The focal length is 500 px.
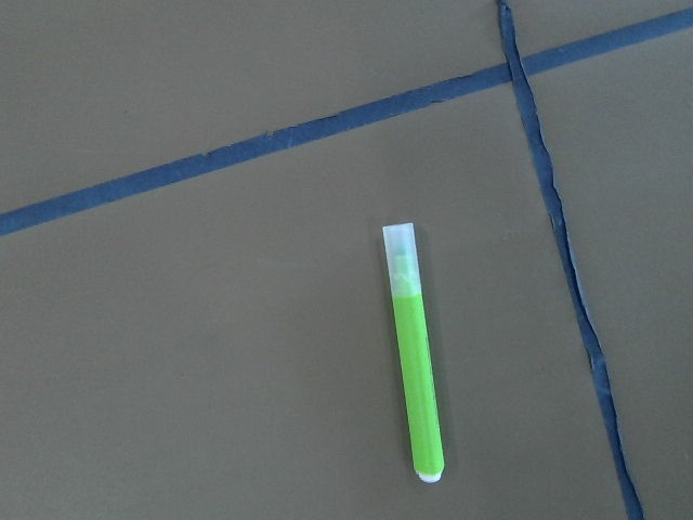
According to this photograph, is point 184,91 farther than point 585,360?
No

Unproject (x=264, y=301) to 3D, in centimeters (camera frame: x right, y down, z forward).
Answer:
(-4.3, 2.0, 26.0)

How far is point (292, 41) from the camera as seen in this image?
253 mm

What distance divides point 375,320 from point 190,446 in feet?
0.383

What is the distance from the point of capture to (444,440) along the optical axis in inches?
10.88

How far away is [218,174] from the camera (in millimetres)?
253

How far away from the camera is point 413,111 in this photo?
0.262 m

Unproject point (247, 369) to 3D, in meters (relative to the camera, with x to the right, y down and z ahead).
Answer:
(-0.052, 0.056, 0.262)

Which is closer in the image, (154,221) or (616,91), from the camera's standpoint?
(154,221)

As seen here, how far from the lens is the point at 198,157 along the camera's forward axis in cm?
25.1

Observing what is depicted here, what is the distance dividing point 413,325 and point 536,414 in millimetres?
91

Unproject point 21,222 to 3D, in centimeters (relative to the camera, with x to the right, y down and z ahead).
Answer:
(-15.8, -2.0, 24.4)

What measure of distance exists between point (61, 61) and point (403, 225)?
0.184 meters

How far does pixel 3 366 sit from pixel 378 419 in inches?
7.53

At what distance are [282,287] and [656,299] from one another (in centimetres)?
21.0

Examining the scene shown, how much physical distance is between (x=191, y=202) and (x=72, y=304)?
0.078m

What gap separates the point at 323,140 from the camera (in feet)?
0.845

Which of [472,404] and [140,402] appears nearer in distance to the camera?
[140,402]

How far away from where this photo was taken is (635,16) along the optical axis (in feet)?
0.891

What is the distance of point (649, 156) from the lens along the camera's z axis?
278mm

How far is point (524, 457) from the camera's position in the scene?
0.926 feet
